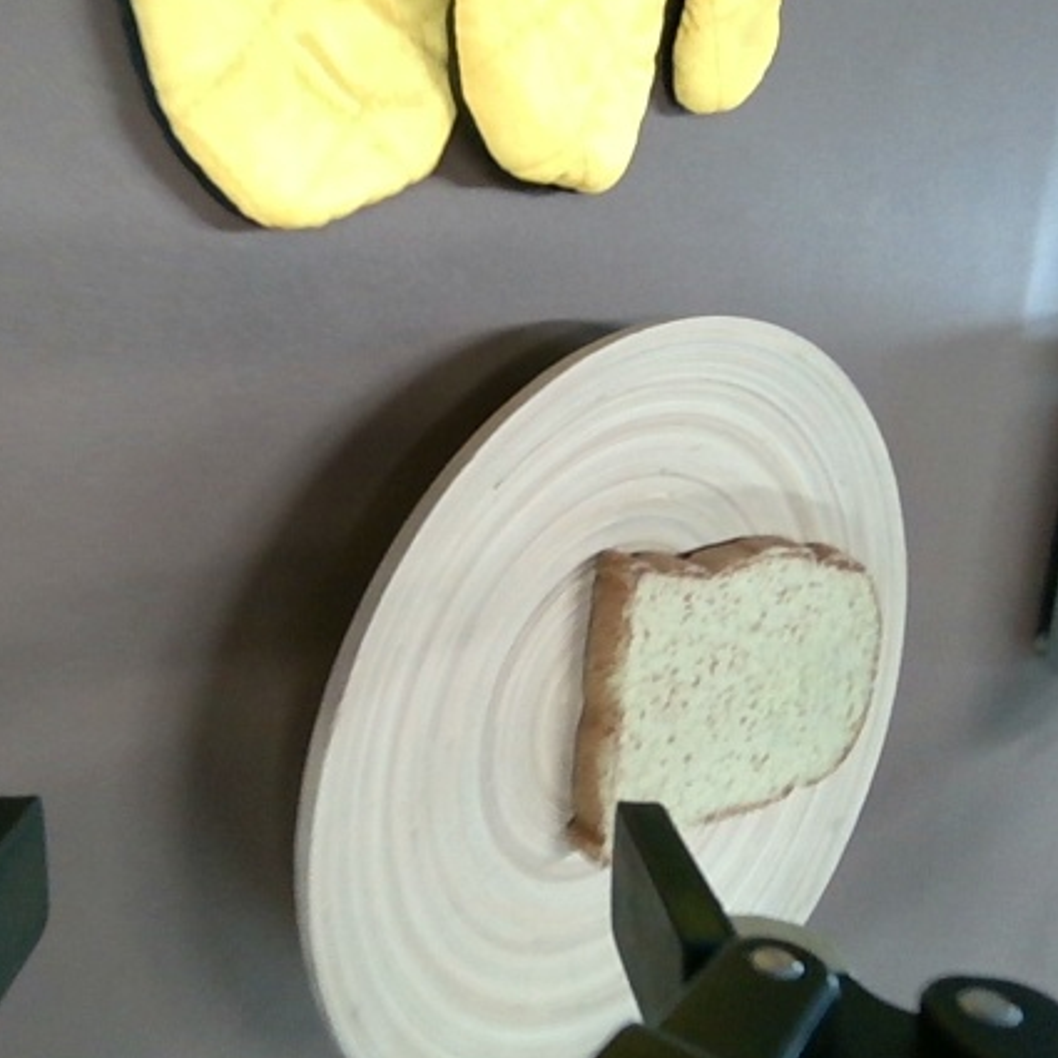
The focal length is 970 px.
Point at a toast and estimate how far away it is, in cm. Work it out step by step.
Position in the image: (745, 685)
Opposite edges: (718, 821), (739, 538)
Size in the image = sqrt((739 - 718)^2 + (821 - 538)^2) = 284 px
True size: about 11.2 cm
Depth = focal length * true size / size in the image = 970 * 11.2 / 284 = 38.3 cm
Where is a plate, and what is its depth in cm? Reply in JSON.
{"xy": [571, 633], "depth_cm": 34.4}
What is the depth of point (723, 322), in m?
0.31
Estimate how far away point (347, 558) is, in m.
0.30
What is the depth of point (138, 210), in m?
0.24
